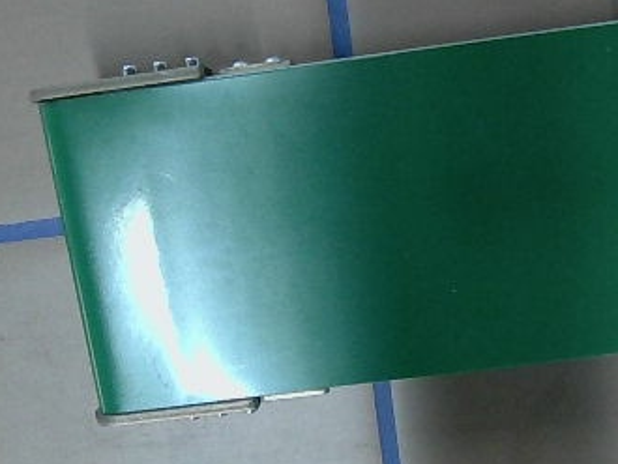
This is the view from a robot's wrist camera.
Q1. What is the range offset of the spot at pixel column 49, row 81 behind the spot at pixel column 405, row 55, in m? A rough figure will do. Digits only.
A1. 0.09

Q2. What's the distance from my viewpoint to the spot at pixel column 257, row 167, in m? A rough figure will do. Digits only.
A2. 0.40

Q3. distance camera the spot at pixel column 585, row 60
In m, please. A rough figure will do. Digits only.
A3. 0.38

